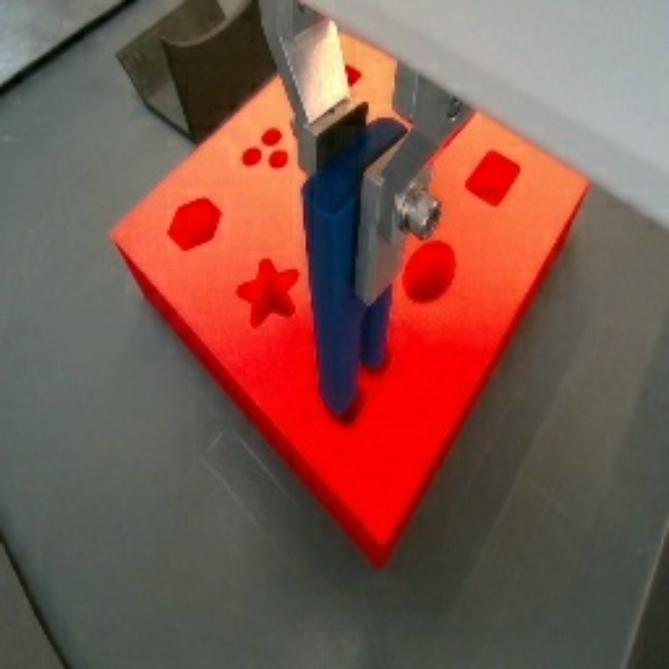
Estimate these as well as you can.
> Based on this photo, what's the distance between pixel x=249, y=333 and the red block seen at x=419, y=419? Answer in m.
Around 0.098 m
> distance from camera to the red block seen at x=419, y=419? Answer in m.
Around 0.202 m
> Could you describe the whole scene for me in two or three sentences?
A red board with cut-outs, including a star, a hexagon and an oval, sits at an angle on a plain flat surface. Metal gripper fingers reach in from the top and hold an upright blue piece at the board. Behind the board there is a dark object with a curved notch, and a pale panel covers the upper right corner.
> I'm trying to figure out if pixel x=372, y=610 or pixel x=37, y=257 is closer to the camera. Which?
Pixel x=372, y=610
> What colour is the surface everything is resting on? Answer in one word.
Grey
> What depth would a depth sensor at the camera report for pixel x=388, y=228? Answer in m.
Around 0.116 m
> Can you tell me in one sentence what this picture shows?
A metal gripper is holding a blue object with a pronged shape over a red board with variously shaped holes.
